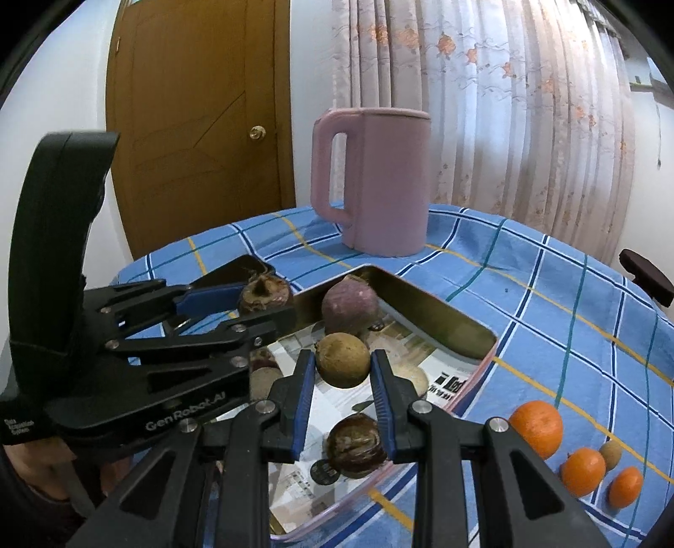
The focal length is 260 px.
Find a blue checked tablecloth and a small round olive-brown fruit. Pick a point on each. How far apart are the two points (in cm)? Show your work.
Blue checked tablecloth: pixel (547, 295), depth ≈ 27.1 cm
Small round olive-brown fruit: pixel (342, 366), depth ≈ 10.8 cm
Offset across the image ≈ 28.6 cm
Depth offset = 27.1 − 10.8 = 16.3 cm
Distance = √(offset across the image² + depth offset²) = √(28.6² + 16.3²) = 32.9 cm
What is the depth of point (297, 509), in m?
0.11
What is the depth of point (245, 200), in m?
0.96
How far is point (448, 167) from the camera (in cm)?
88.6
